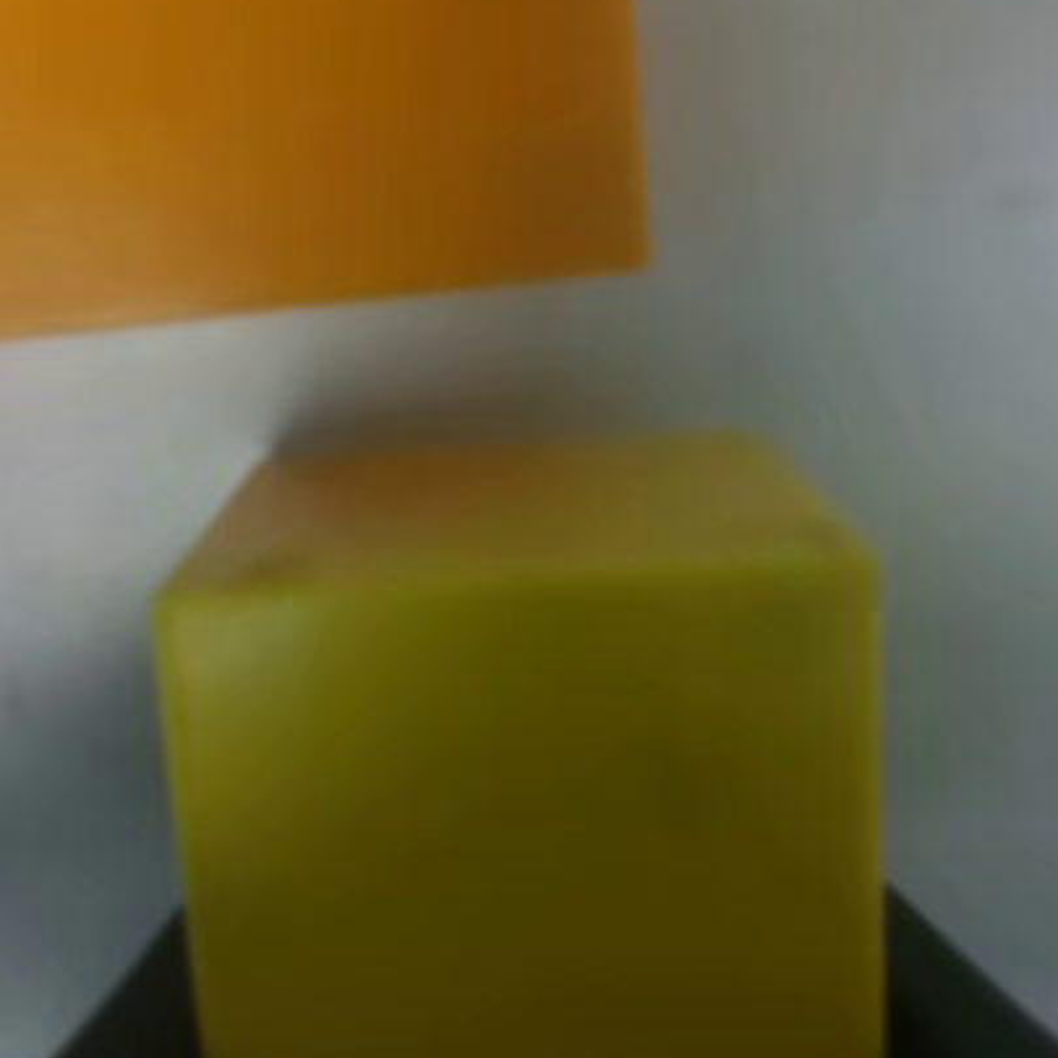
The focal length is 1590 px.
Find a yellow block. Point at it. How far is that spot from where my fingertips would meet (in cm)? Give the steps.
Where the fingertips would meet: at (498, 968), depth ≈ 12.0 cm
Yellow block: at (526, 808), depth ≈ 8.9 cm
Forward = object depth − fingertip depth = 8.9 − 12.0 = -3.1 cm
Right of the fingertips ≈ 0.1 cm
Down from the fingertips ≈ -1.7 cm
Distance = √(forward² + right² + down²) = √((-3.1)² + 0.1² + (-1.7)²) = 3.5 cm
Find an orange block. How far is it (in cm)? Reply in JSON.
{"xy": [265, 113], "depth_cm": 8.9}
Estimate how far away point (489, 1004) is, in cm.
9.1
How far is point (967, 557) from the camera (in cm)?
13.6
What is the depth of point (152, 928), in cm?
13.9
